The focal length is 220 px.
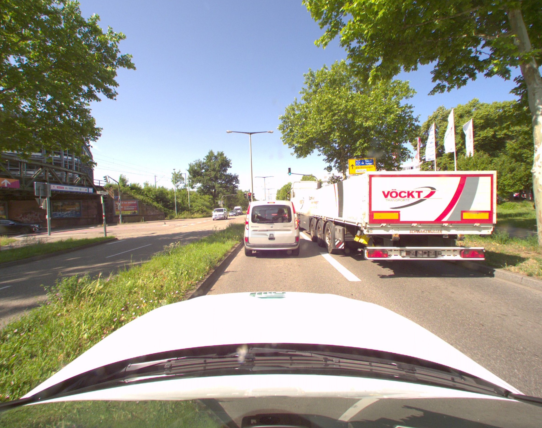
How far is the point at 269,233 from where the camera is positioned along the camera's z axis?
696cm

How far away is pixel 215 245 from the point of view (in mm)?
7428

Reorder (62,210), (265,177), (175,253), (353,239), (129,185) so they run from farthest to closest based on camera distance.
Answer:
(265,177), (129,185), (62,210), (175,253), (353,239)

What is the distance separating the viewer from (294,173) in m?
25.8

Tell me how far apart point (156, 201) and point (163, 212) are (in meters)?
3.42

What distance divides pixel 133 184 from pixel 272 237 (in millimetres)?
46950

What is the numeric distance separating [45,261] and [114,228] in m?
20.4

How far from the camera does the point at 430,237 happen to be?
215 inches

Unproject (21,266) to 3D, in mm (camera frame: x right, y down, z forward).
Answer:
(-8945, 1840, 7788)

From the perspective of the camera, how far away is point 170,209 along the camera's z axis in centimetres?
4650

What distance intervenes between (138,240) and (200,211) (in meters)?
38.1

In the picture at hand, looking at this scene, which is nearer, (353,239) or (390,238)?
(353,239)

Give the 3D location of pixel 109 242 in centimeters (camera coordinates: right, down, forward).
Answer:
(-993, 173, 1347)

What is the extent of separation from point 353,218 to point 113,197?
148 feet

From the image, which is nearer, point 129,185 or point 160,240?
point 160,240

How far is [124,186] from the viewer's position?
42.3 m

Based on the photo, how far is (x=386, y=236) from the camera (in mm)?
7050

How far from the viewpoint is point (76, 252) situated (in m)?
10.3

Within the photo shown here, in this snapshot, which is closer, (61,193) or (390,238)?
(390,238)

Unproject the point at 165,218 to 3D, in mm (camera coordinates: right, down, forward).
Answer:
(-20735, 833, 43295)

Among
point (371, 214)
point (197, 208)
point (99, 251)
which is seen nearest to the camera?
point (371, 214)

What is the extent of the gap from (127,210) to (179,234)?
3084cm

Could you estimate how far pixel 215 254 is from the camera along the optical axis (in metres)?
6.12
